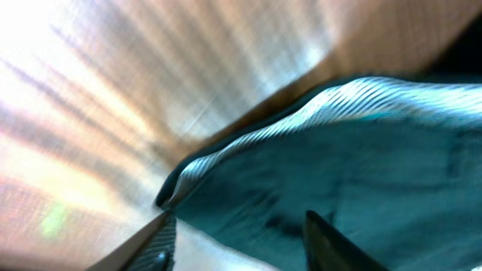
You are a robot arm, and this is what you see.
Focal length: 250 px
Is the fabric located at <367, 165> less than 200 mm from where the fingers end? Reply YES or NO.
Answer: YES
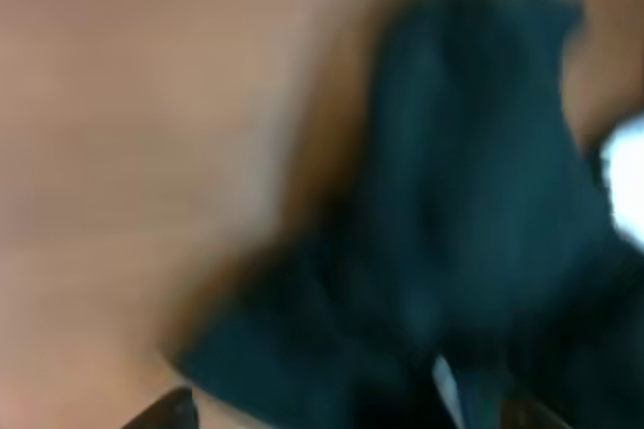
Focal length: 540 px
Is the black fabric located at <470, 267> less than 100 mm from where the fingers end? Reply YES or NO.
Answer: NO
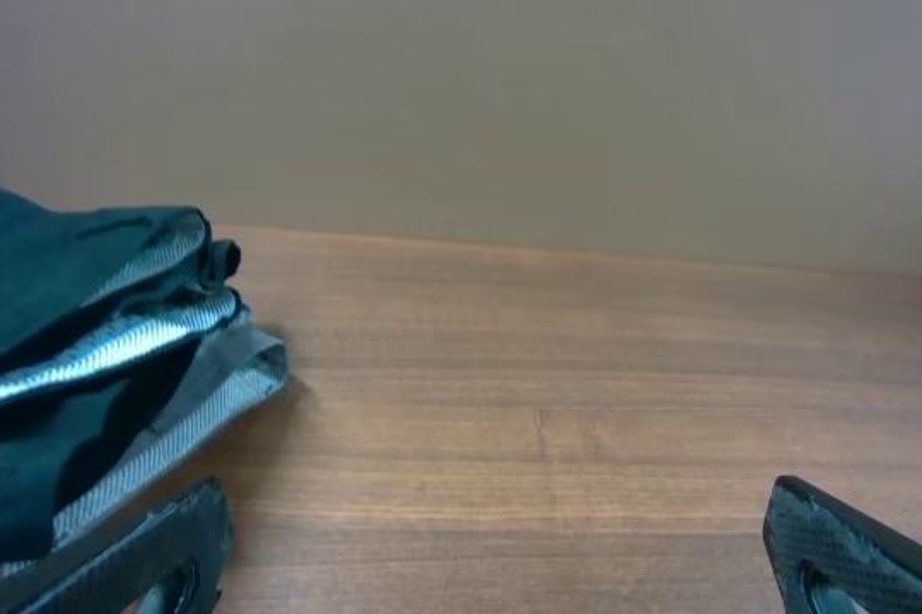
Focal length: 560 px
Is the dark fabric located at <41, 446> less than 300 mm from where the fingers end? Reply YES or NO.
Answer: YES
